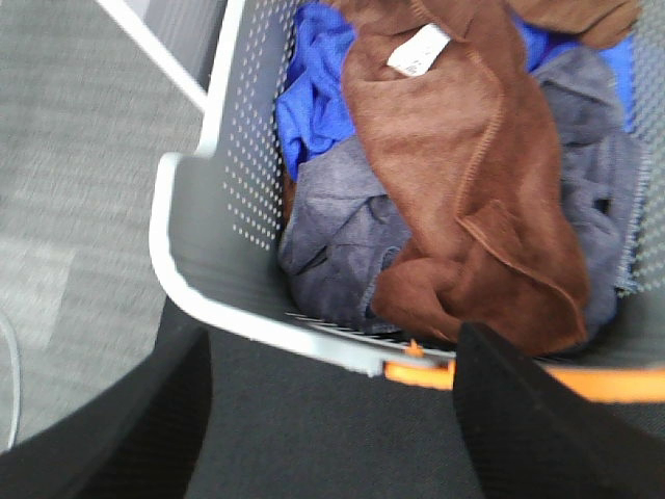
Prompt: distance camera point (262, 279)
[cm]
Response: about 36.0 cm

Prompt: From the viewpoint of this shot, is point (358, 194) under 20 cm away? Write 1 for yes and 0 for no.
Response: 0

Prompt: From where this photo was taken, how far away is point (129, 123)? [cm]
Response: about 142.5 cm

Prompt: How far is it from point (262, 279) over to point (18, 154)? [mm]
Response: about 1466 mm

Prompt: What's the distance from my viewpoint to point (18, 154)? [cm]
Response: about 151.6 cm

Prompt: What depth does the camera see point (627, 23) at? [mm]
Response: about 360 mm

